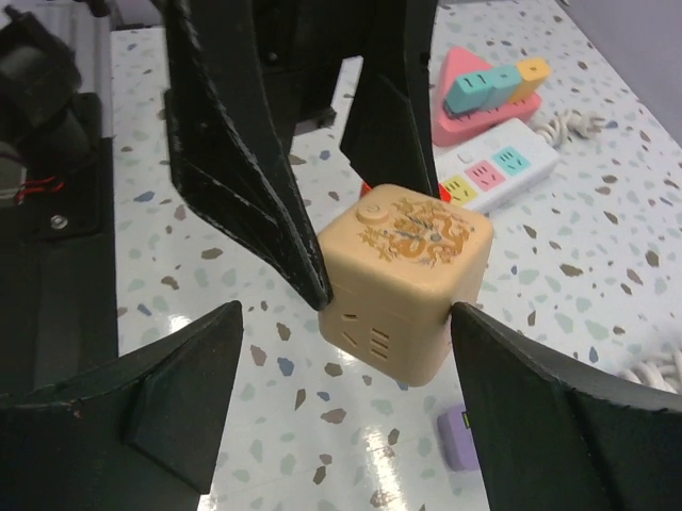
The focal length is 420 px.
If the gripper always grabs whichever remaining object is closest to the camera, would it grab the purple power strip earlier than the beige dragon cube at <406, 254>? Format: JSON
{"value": "no"}
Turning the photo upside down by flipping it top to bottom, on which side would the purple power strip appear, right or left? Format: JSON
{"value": "right"}
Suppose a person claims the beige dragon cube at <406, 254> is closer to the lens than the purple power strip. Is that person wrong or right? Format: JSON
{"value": "right"}
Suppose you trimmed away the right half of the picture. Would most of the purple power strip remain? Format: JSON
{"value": "no"}
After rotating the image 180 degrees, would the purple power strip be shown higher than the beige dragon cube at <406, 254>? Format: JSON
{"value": "yes"}
